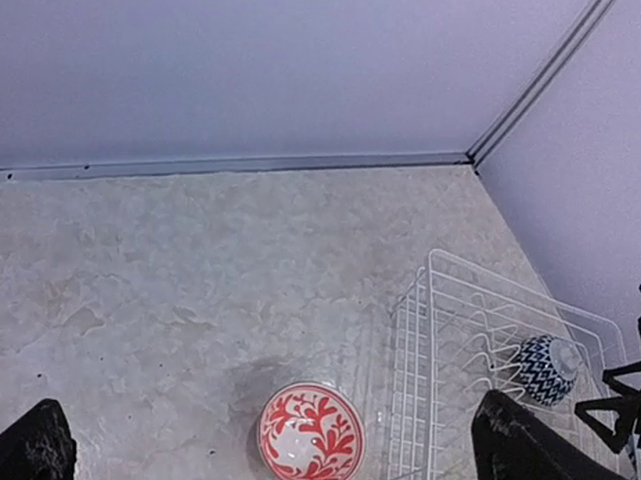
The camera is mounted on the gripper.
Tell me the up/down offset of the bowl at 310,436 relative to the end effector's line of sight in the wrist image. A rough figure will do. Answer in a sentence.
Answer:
In end-effector coordinates, the vertical delta from the gripper's pointing axis to the bowl at 310,436 is 356 millimeters down.
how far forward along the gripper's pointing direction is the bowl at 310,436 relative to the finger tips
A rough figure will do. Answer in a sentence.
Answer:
The axial distance from the jaws to the bowl at 310,436 is 241 millimeters.
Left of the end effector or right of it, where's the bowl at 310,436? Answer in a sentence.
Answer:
With respect to the fingers, the bowl at 310,436 is located on the right.
